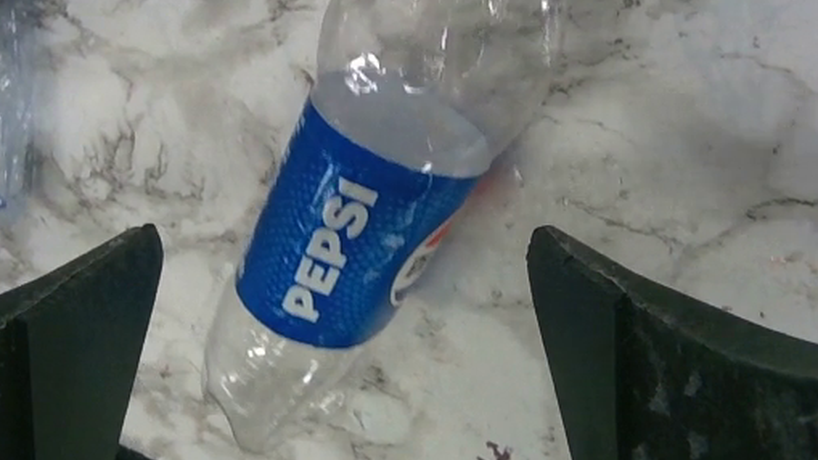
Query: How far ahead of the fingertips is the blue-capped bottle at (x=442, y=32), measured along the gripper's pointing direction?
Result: 48 mm
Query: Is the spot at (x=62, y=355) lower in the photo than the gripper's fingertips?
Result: Yes
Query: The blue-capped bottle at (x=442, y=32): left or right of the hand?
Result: Right
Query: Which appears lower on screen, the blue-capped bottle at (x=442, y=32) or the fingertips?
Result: The fingertips
